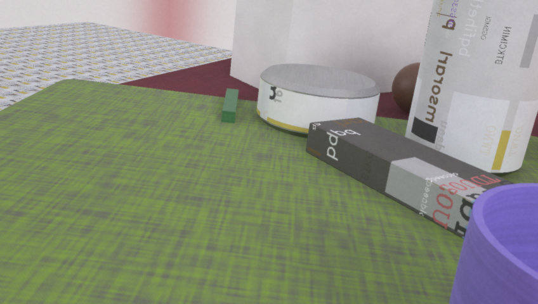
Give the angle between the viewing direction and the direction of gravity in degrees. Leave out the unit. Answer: 70
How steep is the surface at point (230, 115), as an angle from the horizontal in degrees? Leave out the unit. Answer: 90
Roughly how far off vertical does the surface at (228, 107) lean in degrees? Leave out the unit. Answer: 90
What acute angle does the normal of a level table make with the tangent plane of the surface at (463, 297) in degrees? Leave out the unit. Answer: 1
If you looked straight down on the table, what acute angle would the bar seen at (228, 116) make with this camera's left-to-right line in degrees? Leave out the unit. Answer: 89
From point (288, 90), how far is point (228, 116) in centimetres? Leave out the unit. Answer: 5
